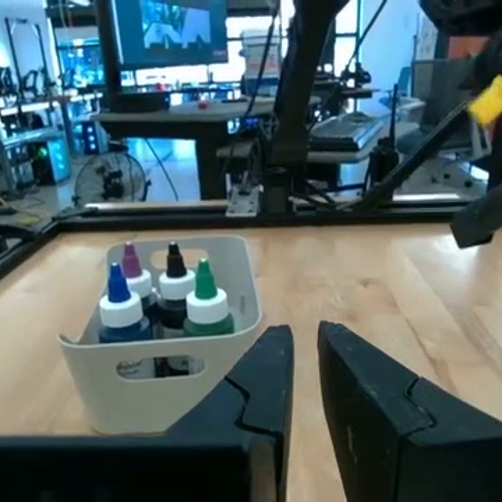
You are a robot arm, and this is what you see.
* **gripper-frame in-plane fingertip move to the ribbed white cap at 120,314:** left by 0.10 m, then down by 0.08 m
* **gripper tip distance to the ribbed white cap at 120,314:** 0.21 m
